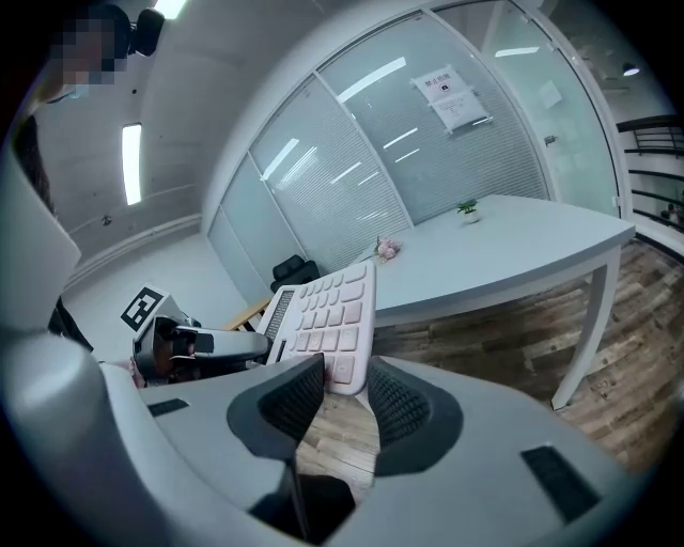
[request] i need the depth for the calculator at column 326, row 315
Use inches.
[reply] around 5.2 inches
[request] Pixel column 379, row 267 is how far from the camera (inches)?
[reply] around 25.9 inches
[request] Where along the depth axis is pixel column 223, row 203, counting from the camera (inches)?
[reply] around 82.1 inches
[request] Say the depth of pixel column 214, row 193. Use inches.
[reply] around 82.8 inches
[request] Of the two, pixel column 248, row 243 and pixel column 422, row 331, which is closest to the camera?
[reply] pixel column 422, row 331
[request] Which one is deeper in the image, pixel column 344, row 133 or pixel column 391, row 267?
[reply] pixel column 344, row 133
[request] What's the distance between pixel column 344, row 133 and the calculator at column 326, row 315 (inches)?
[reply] around 58.7 inches
